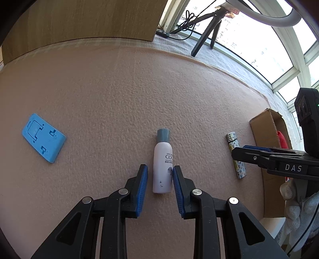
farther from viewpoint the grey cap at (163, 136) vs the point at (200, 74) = the point at (200, 74)
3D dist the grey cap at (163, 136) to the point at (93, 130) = 0.082 metres
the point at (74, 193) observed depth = 0.096 metres
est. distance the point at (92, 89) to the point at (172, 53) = 0.197 metres
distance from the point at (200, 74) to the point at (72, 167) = 0.283 metres
